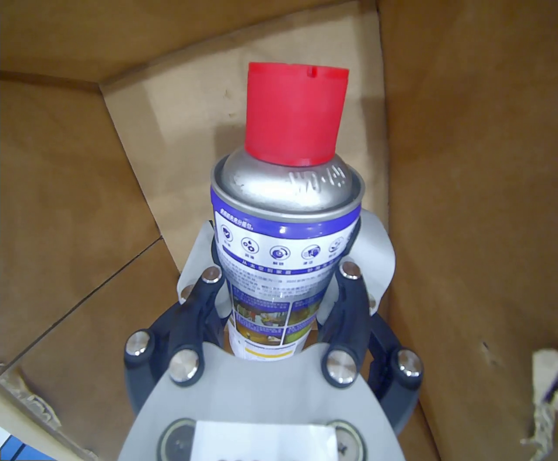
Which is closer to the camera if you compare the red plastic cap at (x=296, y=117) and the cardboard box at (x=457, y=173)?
red plastic cap
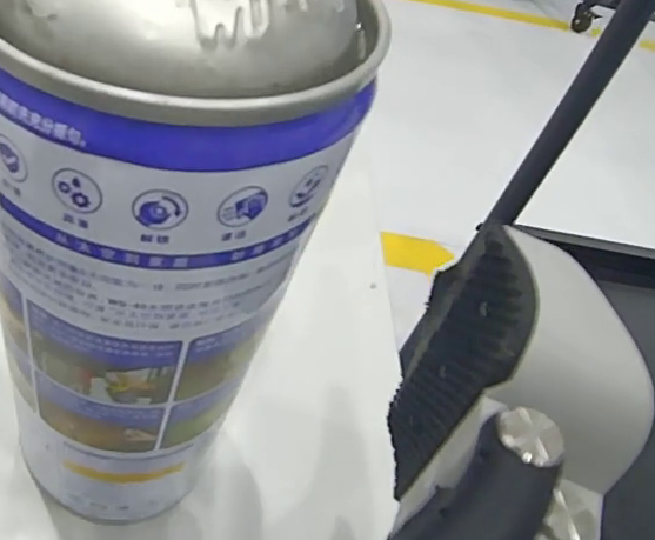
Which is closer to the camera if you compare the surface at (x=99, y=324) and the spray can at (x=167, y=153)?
spray can at (x=167, y=153)
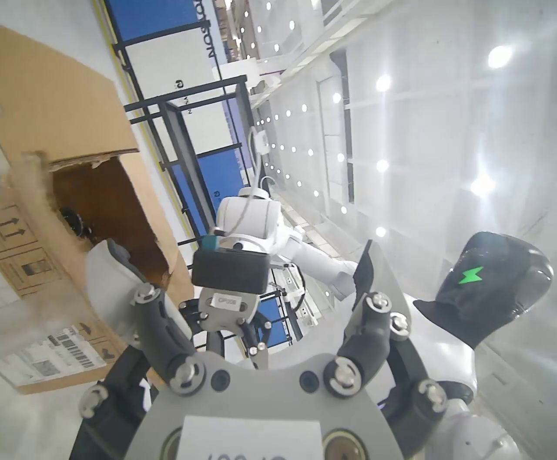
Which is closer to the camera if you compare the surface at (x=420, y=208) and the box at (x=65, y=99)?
box at (x=65, y=99)
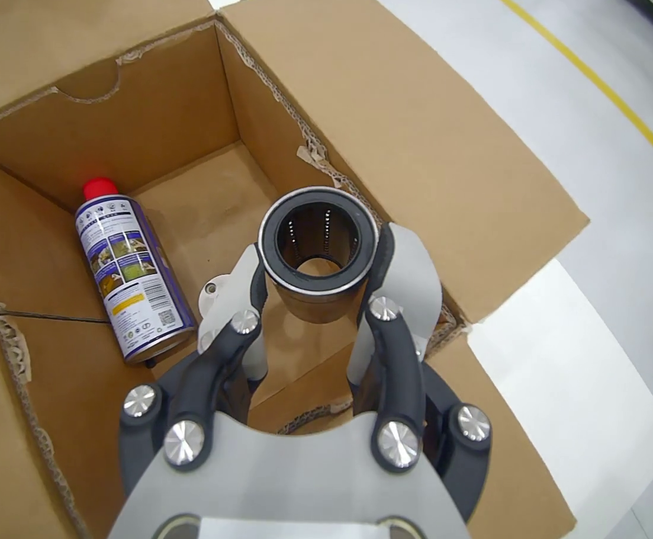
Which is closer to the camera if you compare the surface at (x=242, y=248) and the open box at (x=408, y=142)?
open box at (x=408, y=142)
